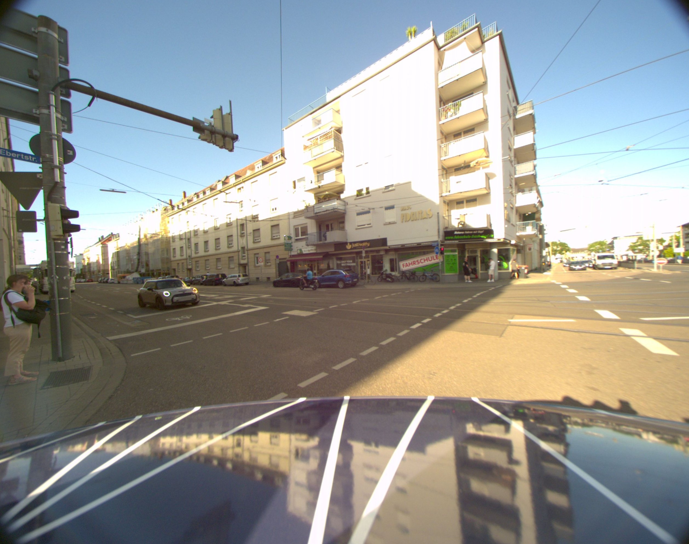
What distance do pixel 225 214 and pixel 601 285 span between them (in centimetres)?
4226

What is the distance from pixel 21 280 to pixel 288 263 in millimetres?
22025

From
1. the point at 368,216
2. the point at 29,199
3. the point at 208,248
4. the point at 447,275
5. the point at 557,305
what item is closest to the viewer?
the point at 29,199

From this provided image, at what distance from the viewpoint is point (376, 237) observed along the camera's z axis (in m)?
22.0

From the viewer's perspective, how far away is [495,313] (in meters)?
7.36

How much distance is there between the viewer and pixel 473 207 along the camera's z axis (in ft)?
64.2

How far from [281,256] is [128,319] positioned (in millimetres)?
20242

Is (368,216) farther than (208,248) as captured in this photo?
No

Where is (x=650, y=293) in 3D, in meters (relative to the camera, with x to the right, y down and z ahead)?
(12.26, 0.87, 9.83)

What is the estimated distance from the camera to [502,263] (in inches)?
942

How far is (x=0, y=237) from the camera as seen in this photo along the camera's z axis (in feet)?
59.5

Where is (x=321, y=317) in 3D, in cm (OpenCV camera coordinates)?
(-75, 152, 832)

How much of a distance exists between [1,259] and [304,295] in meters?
22.6

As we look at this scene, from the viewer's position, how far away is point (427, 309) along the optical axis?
337 inches

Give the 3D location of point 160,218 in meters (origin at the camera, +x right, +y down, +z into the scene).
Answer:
(-38.63, -11.38, 52.87)

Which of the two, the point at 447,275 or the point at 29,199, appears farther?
the point at 447,275

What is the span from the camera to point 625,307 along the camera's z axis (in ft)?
24.1

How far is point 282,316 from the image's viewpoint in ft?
28.8

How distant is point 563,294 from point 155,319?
16982mm

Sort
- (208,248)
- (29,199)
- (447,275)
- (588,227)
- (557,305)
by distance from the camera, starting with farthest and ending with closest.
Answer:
(208,248)
(588,227)
(447,275)
(557,305)
(29,199)

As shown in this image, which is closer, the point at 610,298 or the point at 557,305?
the point at 557,305

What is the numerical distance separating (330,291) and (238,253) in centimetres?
2477

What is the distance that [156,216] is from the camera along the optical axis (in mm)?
54587
